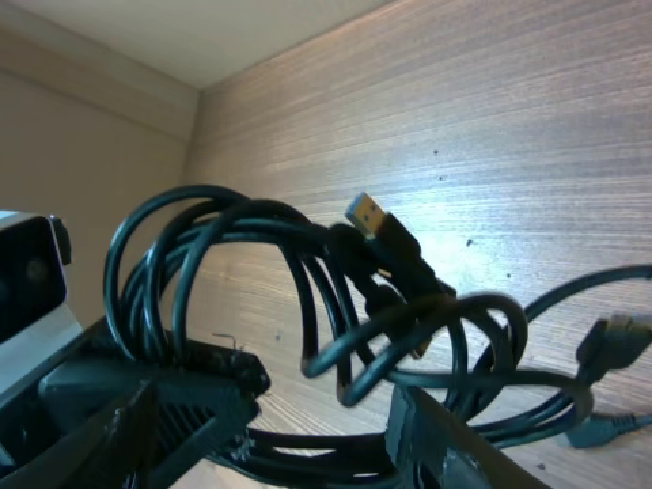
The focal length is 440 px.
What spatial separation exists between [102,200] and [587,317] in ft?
2.54

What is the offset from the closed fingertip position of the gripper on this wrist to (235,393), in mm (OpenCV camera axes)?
(-21, 16, 53)

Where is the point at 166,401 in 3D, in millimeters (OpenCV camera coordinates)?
(-56, 55, 150)

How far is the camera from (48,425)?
0.15 metres

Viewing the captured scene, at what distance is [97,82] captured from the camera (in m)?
0.77

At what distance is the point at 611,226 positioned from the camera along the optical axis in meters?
0.33

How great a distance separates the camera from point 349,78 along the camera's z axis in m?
0.57

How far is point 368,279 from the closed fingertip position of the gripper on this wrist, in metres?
0.07

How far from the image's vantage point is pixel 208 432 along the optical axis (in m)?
0.15

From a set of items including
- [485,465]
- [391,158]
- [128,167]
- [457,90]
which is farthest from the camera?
[128,167]

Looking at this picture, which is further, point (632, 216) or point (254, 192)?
point (254, 192)

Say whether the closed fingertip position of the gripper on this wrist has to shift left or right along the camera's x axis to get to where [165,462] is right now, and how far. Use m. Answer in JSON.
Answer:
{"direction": "left", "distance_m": 0.049}

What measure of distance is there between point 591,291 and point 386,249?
251mm

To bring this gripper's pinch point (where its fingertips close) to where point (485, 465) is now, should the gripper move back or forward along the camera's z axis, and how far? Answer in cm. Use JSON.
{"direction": "back", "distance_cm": 3.1}

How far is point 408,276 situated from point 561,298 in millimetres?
236

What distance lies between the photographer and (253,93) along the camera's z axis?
0.75 m

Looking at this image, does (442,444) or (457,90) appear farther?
(457,90)

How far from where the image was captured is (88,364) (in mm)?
160

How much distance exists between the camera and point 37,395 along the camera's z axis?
0.15m

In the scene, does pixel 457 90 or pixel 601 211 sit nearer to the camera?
pixel 601 211

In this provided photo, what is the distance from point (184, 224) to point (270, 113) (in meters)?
0.58

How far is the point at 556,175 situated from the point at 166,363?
13.11 inches

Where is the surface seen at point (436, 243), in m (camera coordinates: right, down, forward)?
(0.104, -0.001, 0.434)

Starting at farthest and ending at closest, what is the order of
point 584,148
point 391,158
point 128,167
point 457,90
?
point 128,167
point 391,158
point 457,90
point 584,148

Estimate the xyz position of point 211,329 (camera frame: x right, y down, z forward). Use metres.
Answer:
(-0.188, 0.138, 0.704)

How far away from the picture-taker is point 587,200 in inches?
13.71
